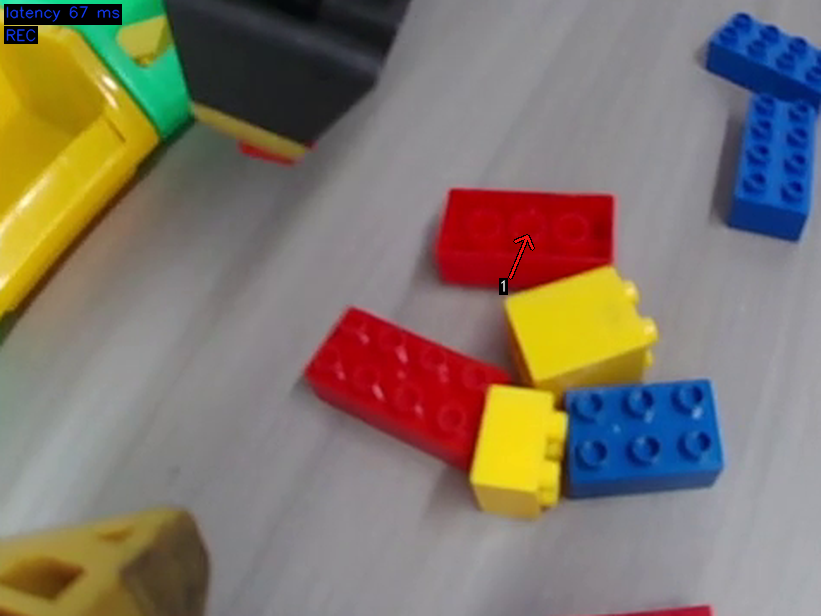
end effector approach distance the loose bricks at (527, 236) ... 17.3 cm
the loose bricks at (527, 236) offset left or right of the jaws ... right 0.8 cm
